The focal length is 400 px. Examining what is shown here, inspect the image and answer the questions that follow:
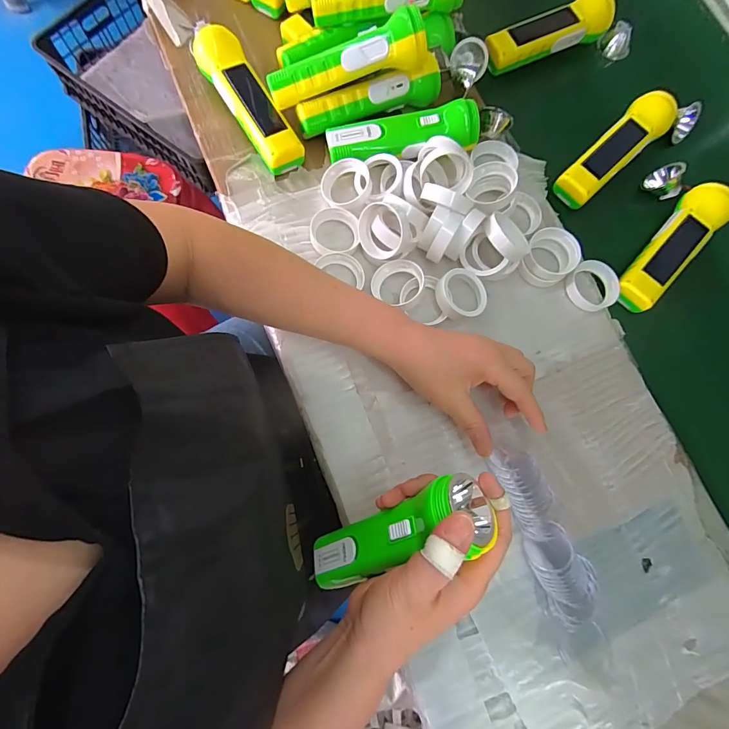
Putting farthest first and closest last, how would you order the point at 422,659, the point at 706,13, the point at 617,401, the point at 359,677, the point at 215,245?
the point at 706,13
the point at 617,401
the point at 422,659
the point at 215,245
the point at 359,677

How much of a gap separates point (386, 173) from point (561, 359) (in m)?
0.27

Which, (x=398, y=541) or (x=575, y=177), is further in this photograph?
(x=575, y=177)

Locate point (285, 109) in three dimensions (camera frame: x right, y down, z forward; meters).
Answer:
(-0.082, -0.265, 0.412)

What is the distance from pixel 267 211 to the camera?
414 millimetres

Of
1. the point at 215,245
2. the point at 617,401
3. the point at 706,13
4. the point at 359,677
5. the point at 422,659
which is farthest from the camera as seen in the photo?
the point at 706,13

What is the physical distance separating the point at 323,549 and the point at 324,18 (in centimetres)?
51.9

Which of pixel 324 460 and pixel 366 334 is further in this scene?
pixel 324 460

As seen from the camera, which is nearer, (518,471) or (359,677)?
(359,677)

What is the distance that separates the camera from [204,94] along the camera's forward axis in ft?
1.47

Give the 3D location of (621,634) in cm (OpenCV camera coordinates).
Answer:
(22.2, 23.3, 34.2)

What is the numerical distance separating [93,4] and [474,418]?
1.30m

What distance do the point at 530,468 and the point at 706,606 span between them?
0.18m

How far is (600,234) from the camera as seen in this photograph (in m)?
0.49

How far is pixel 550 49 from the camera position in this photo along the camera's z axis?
459 millimetres

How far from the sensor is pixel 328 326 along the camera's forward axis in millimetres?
333

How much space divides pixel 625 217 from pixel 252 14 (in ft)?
1.66

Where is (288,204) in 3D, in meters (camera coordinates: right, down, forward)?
(-0.081, -0.170, 0.421)

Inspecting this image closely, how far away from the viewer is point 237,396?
0.24 meters

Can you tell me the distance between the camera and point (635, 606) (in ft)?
1.14

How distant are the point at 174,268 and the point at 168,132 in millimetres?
918

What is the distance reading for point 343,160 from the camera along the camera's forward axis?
41.0cm

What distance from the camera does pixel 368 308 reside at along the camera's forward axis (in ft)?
1.10
